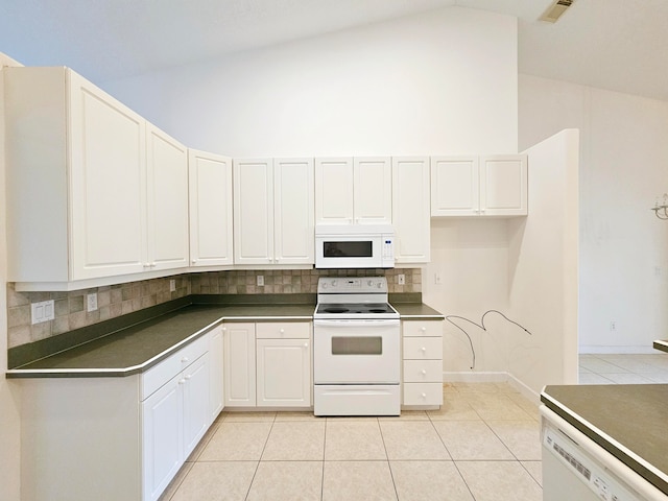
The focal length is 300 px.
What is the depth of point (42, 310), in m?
1.677
